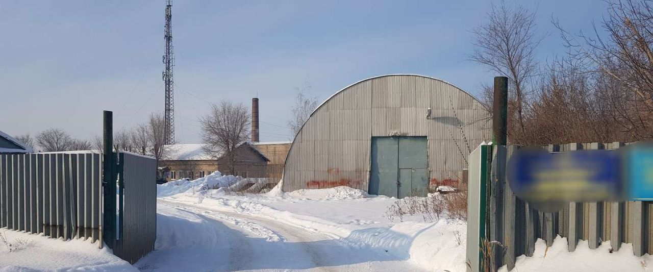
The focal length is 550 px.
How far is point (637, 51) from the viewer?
979 cm

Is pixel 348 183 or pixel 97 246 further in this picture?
pixel 348 183

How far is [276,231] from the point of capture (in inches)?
640

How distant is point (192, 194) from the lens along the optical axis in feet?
111

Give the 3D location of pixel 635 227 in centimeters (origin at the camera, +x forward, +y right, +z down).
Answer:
(679, 383, 113)

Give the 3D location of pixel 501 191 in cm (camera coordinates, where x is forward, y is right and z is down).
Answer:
(773, 247, 79)

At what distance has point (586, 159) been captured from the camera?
23.4 ft

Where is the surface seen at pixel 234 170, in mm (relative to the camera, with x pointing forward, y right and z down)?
(63500, -10618, 4023)

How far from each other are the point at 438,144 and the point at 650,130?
19.8 metres

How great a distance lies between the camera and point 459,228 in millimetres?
11750

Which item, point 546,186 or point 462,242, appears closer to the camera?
point 546,186

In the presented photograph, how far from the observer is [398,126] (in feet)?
98.5

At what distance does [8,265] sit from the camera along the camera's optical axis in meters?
7.89

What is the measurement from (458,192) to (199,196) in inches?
701

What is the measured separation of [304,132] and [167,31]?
47157 millimetres

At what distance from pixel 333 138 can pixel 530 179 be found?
928 inches

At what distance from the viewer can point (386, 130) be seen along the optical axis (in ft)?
99.0

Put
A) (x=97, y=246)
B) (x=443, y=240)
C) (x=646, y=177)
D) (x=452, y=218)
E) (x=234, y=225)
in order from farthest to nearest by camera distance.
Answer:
(x=234, y=225)
(x=452, y=218)
(x=443, y=240)
(x=97, y=246)
(x=646, y=177)

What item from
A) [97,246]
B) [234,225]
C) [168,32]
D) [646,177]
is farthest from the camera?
[168,32]

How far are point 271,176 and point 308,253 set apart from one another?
949 inches

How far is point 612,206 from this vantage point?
22.9ft

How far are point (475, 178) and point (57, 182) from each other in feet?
23.6

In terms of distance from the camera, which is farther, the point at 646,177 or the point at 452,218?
the point at 452,218
